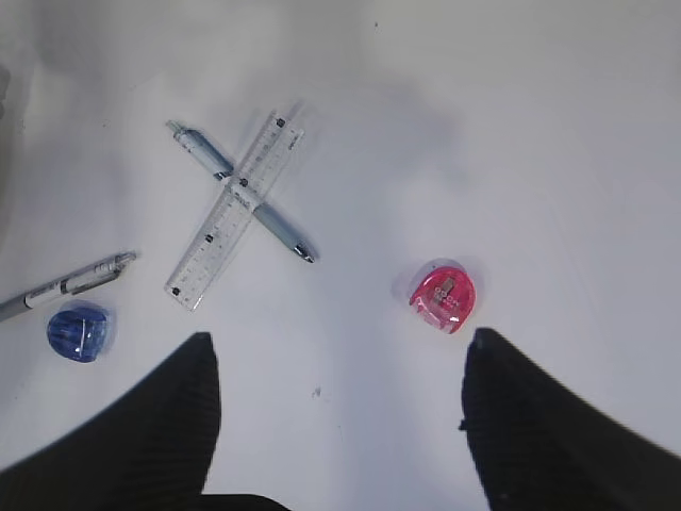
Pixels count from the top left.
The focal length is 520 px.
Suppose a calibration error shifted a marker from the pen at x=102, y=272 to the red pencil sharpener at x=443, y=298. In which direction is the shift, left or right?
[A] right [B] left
[A]

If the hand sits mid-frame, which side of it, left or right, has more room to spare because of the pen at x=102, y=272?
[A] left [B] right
[B]

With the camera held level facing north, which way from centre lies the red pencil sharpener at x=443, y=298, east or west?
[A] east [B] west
[A]

